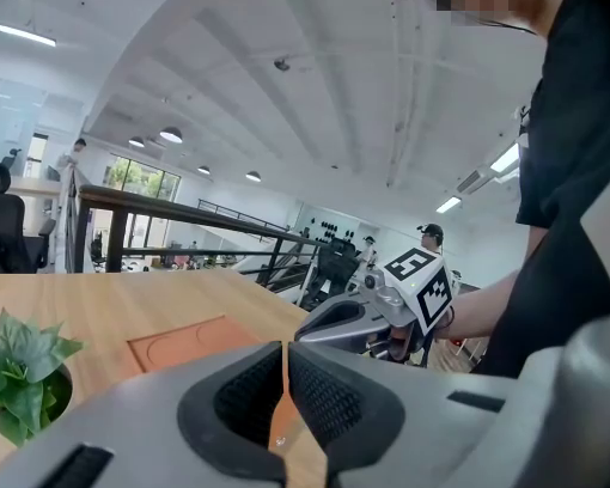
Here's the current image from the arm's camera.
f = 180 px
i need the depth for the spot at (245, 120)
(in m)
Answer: 4.03
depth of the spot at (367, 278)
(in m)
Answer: 0.24
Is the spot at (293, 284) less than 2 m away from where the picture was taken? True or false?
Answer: False.
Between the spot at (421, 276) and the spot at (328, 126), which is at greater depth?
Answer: spot at (328, 126)
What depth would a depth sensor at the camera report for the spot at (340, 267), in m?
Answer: 2.19
